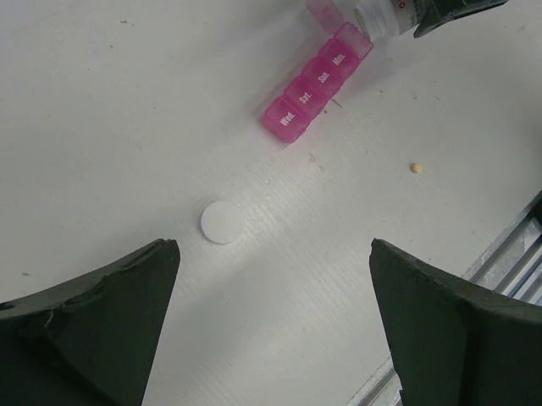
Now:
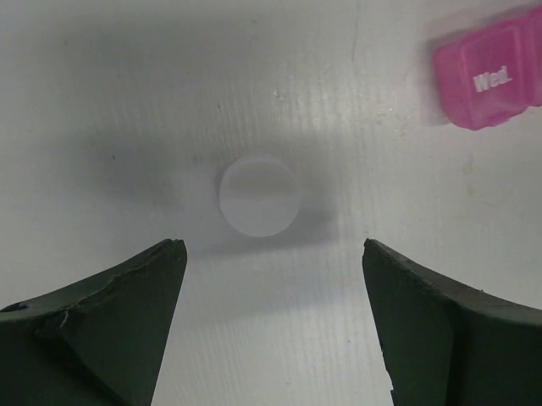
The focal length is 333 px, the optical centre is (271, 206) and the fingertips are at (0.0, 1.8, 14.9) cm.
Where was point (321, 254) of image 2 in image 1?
[270, 236]
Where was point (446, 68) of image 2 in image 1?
[270, 124]
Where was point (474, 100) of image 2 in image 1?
[287, 129]
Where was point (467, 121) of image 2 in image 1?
[291, 139]
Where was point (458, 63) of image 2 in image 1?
[272, 120]
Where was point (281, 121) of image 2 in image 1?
[213, 183]
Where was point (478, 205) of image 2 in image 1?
[330, 173]
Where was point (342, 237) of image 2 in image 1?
[275, 221]
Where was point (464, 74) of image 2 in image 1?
[277, 122]
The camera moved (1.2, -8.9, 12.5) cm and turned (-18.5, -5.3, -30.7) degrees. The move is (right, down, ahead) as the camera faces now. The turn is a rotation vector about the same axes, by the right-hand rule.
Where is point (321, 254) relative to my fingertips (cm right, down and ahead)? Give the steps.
Match in image 1: (270, 236)
Lens distortion: small
Without the rotation = (270, 236) rotated by (18.5, 5.3, 30.7) degrees = (313, 136)
Disparity in y = 136 − 254 = -118 px
Pixels from centre = 136 − 206 = -70 px
Depth = (focal length × move down − pixels from centre × move ahead) / disparity = (333 × (-8.9) − (-70) × 12.5) / (-118) = (-2963.7 − (-875)) / (-118) = -2088.7 / (-118) = 17.7 cm
Right of the camera = (x − centre x) × depth / focal length = (321 − 271) × 17.7 / 333 = 2.7 cm
Down from the camera = (y − centre y) × depth / focal length = (254 − 206) × 17.7 / 333 = 2.6 cm
Offset = (right, down, depth) − fingertips = (2.7, 2.6, 17.7) − (0.0, 1.8, 14.9) = (2.7, 0.8, 2.8) cm
Between the fingers? no
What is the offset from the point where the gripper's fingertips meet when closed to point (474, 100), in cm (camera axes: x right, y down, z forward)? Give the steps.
Match in image 1: (287, 129)
Lens distortion: small
Without the rotation = (287, 129) rotated by (18.5, 5.3, 30.7) degrees = (395, 37)
Disparity in x = 395 − 474 = -79 px
Pixels from centre = 395 − 271 = 124 px
Depth = (focal length × move right − pixels from centre × move ahead) / disparity = (333 × 1.2 − 124 × 12.5) / (-79) = (399.6 − 1550) / (-79) = -1150.4 / (-79) = 14.6 cm
Right of the camera = (x − centre x) × depth / focal length = (474 − 271) × 14.6 / 333 = 8.9 cm
Down from the camera = (y − centre y) × depth / focal length = (100 − 206) × 14.6 / 333 = -4.6 cm
Offset = (right, down, depth) − fingertips = (8.9, -4.6, 14.6) − (0.0, 1.8, 14.9) = (8.9, -6.4, -0.3) cm
Between the fingers? no
